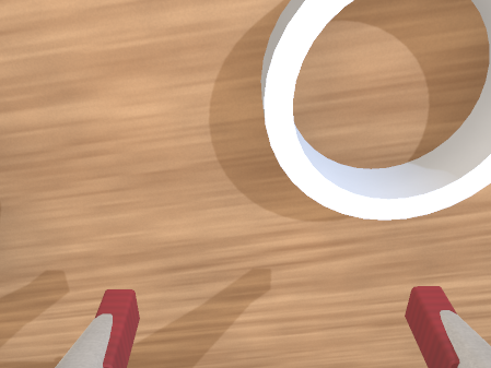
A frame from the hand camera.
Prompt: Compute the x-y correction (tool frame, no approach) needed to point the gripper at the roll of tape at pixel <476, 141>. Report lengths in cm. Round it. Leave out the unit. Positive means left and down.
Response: (-8, -4)

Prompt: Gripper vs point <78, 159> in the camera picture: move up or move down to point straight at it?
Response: up

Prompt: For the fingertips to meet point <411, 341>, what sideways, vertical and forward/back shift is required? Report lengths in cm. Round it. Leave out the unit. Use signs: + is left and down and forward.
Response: (-8, +9, +6)

